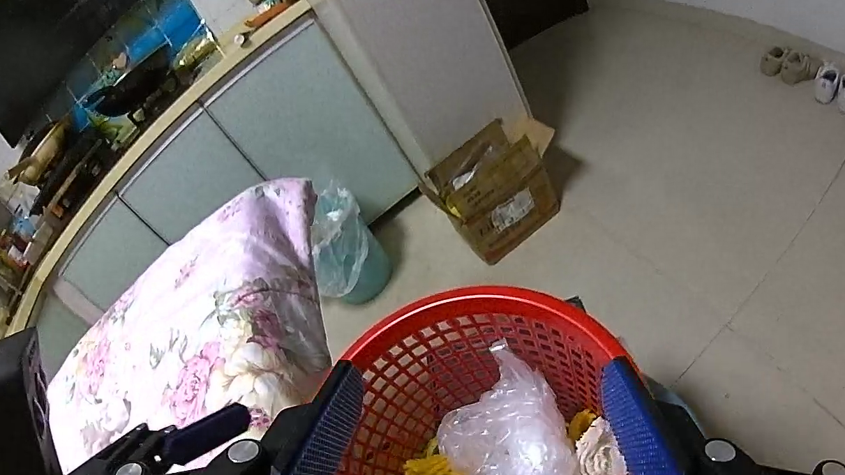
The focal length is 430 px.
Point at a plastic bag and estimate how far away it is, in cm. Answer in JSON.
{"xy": [508, 451], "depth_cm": 23.6}
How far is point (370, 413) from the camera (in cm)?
26.8
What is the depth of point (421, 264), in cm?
126.5
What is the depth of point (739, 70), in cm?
126.0
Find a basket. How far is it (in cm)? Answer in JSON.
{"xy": [473, 294], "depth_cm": 25.2}
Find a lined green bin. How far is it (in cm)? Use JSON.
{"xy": [347, 249], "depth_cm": 111.2}
